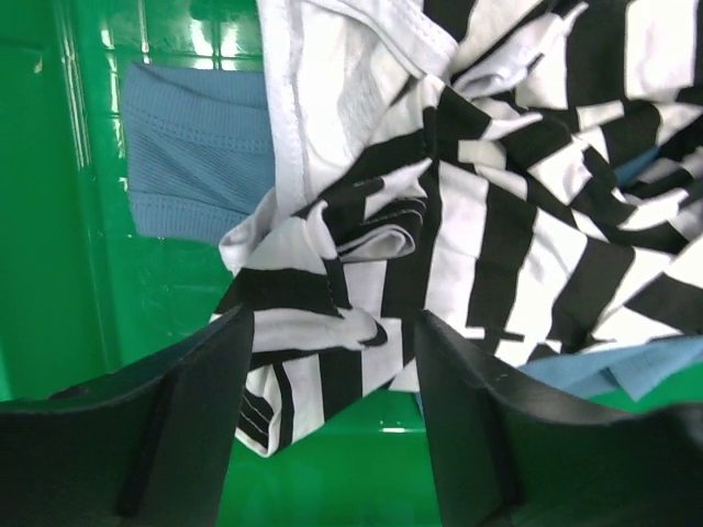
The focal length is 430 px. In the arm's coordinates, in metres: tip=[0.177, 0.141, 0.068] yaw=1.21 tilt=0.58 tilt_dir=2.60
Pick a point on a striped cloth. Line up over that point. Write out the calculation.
Striped cloth: pixel (453, 134)
Spot straight below the gripper: (332, 317)
Error right in the image ~ 0.044 m
Error up in the image ~ 0.060 m
Image right, in the arm's axes = (cos(yaw), sin(yaw)) = (cos(1.21), sin(1.21)) = (0.353, 0.936)
Image up, in the arm's axes = (-sin(yaw), cos(yaw)) = (-0.936, 0.353)
Move = error right * image right + error up * image up = 0.044 * (0.353, 0.936) + 0.060 * (-0.936, 0.353) = (-0.041, 0.062) m
Target = tip + move = (0.177, 0.141) + (-0.041, 0.062) = (0.136, 0.203) m
Distance to move = sqrt((-0.041)**2 + 0.062**2) = 0.074 m
Lined up to begin with (within 0.02 m)? 0.074 >= 0.02, so no
